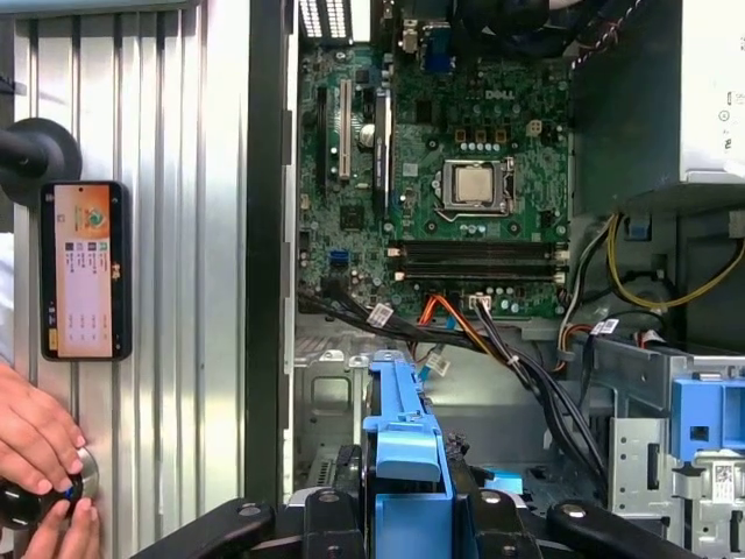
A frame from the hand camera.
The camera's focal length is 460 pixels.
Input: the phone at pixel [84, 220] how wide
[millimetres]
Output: A grasp on the phone at pixel [84, 220] requires a jaw opening of about 82 mm.
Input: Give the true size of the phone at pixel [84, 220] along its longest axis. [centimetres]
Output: The overall length of the phone at pixel [84, 220] works out to 16.5 cm.
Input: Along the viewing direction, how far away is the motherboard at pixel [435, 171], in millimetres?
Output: From the viewpoint of this photo, the motherboard at pixel [435, 171] is 417 mm away.
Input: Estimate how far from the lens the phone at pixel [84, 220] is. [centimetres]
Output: From the viewpoint of this photo, the phone at pixel [84, 220] is 42.0 cm away.
